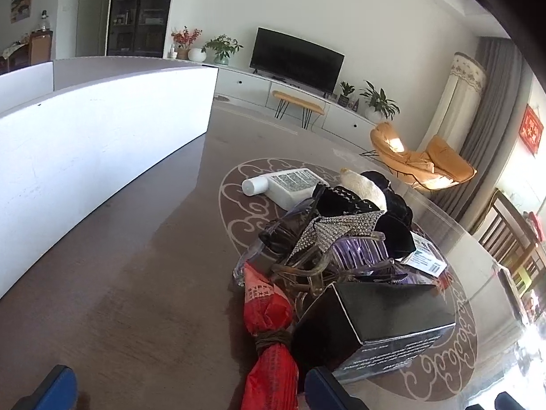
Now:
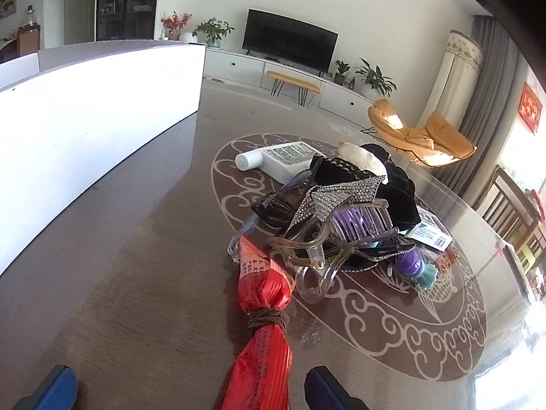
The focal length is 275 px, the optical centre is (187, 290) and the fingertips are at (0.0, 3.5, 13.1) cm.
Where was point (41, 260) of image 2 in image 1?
[54, 272]
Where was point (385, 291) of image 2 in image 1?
[379, 314]
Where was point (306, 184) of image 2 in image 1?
[308, 211]
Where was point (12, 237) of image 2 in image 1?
[27, 247]
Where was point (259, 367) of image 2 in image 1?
[271, 383]
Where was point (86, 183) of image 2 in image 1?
[99, 200]
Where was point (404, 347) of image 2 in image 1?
[395, 368]
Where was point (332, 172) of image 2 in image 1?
[333, 200]
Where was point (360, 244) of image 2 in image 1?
[357, 273]
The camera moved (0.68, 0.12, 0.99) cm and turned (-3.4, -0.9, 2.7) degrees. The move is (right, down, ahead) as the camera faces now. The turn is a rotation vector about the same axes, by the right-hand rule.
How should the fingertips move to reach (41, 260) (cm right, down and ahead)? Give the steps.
In image 1: (54, 272)
Lens distortion: too large to triangulate
Estimated depth ≈ 15.4 cm
Right of the camera ≈ -9.2 cm
Down from the camera ≈ -1.9 cm
Offset = (right, down, depth) - fingertips = (-9.2, -1.9, 15.4) - (0.0, 3.5, 13.1) = (-9.2, -5.4, 2.3) cm
Would the fingertips close on that exact spot? no
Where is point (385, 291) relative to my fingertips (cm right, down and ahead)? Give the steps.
In image 1: (379, 314)
Lens distortion: too large to triangulate
Estimated depth ≈ 16.8 cm
Right of the camera ≈ 15.0 cm
Down from the camera ≈ 0.0 cm
Offset = (right, down, depth) - fingertips = (15.0, 0.0, 16.8) - (0.0, 3.5, 13.1) = (15.0, -3.5, 3.7) cm
Would the fingertips close on that exact spot? no
